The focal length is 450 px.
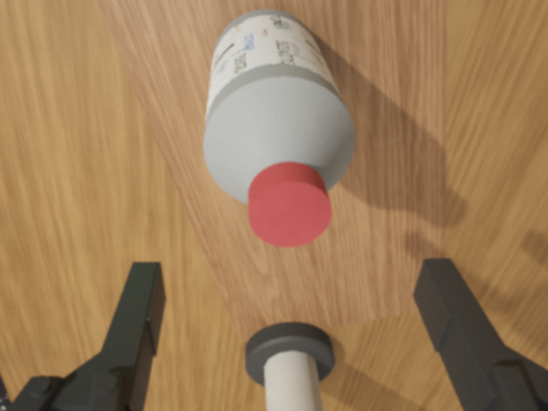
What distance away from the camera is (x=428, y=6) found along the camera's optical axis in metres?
0.273

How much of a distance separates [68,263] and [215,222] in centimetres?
13.3

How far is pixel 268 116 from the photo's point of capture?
0.174 m

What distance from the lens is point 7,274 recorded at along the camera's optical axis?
38.1 cm

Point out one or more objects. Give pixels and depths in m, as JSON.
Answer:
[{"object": "bottle", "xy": [276, 126], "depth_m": 0.172}]

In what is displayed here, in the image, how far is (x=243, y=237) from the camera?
37.4cm

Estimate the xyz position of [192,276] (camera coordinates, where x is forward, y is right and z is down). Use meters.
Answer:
(0.397, -0.072, 0.062)

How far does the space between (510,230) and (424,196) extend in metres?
0.090

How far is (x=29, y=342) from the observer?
0.437 metres

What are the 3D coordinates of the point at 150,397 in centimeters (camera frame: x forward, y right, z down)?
(50.8, -13.9, 21.5)

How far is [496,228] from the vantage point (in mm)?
388

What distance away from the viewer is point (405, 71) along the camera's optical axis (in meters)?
0.297

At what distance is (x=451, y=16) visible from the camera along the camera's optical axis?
27.8 centimetres
